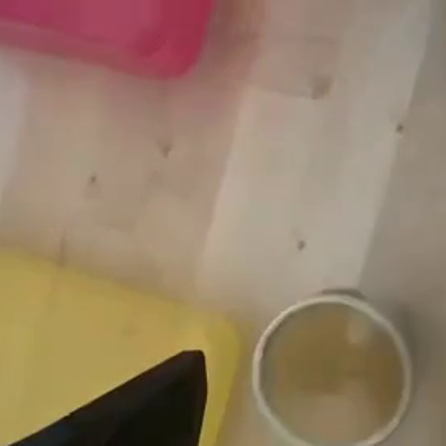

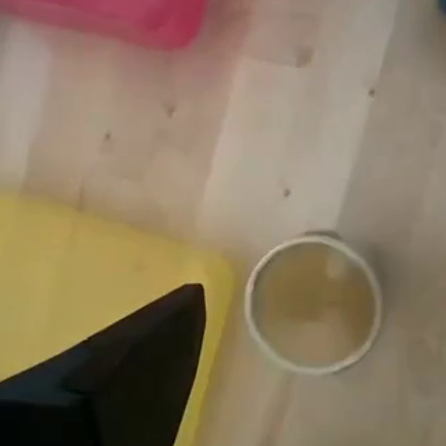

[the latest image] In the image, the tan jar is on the right.
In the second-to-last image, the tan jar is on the right.
